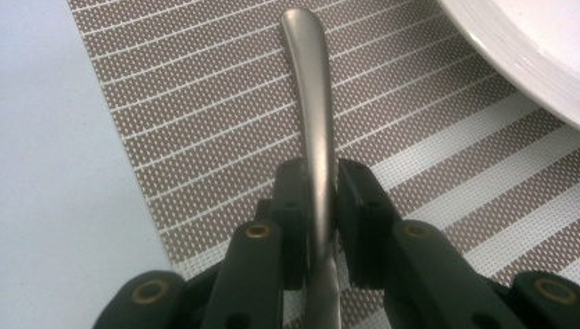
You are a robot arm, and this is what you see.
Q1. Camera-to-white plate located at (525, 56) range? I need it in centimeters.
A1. Roughly 10.3 cm.

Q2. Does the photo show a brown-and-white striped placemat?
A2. Yes.

